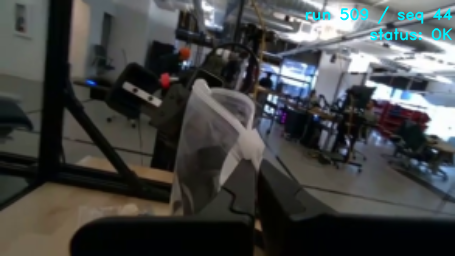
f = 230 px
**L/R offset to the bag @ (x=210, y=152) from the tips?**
0.022 m to the left, more or less.

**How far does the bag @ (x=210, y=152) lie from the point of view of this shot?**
Depth: 0.141 m.

